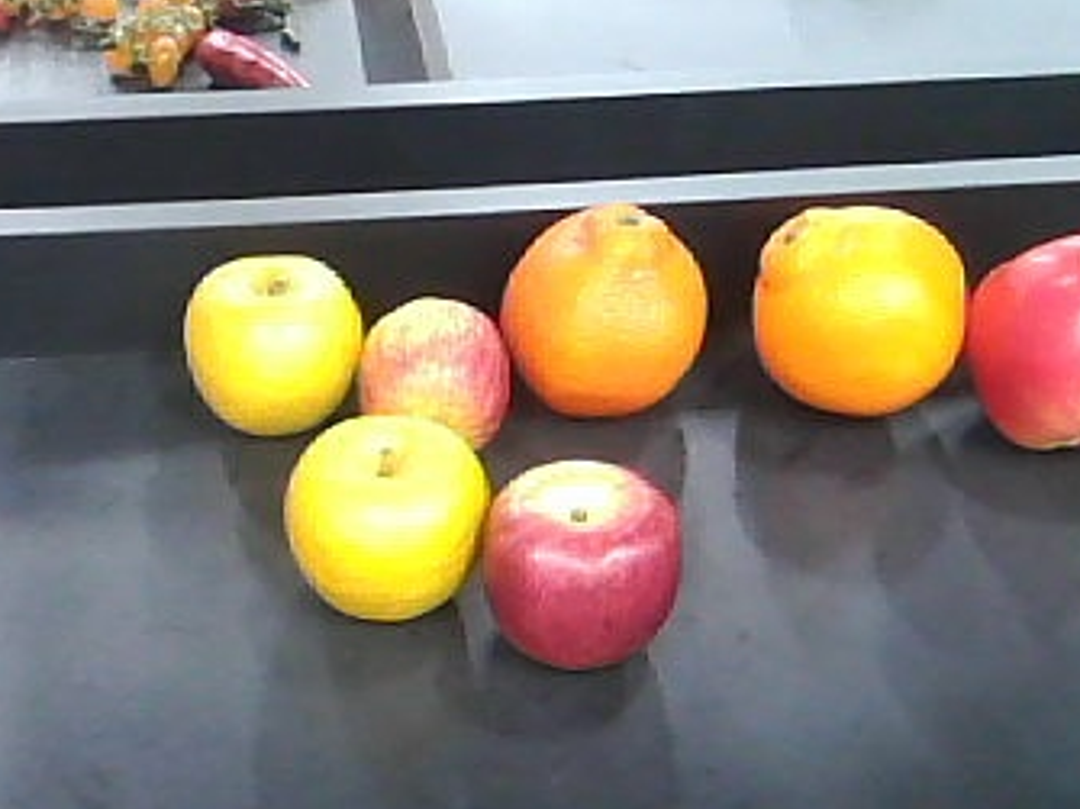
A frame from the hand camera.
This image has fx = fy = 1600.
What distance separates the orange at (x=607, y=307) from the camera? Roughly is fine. 69 cm or so.
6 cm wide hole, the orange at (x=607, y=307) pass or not no
